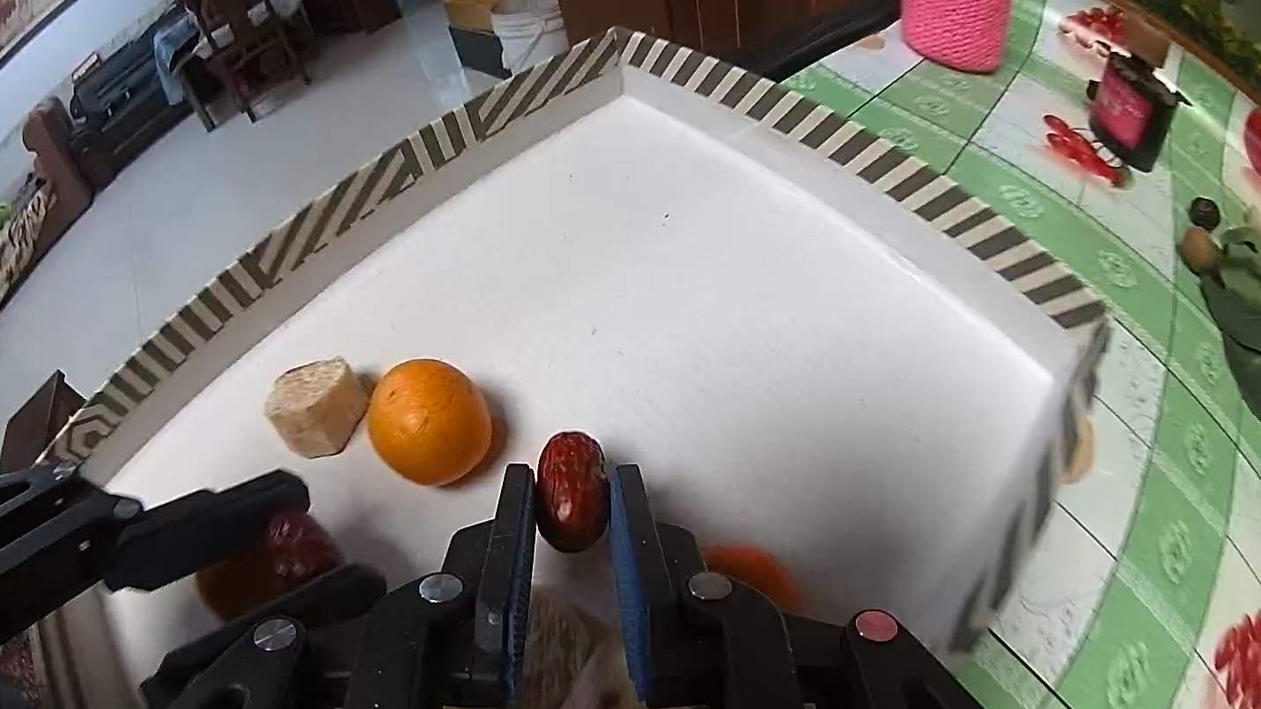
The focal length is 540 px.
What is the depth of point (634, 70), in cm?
21.6
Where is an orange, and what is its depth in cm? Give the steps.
Position in the image: (426, 421)
Edges: (383, 376), (474, 467)
Size in the image = √((474 − 383)² + (467 − 376)²) = 129 px
Actual size ≈ 3.3 cm
Depth = focal length × actual size / size in the image = 540 × 3.3 / 129 = 13.8 cm
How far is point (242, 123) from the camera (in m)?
2.519
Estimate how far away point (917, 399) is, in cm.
13.4
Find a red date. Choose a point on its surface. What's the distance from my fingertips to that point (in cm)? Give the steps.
Where the fingertips would meet: at (565, 496), depth ≈ 12.9 cm
Red date: at (573, 489), depth ≈ 11.2 cm
Ahead = object depth − fingertip depth = 11.2 − 12.9 = -1.7 cm
Right of the fingertips ≈ 0.2 cm
Down from the fingertips ≈ -0.6 cm
Distance = √(ahead² + right² + down²) = √((-1.7)² + 0.2² + (-0.6)²) = 1.8 cm
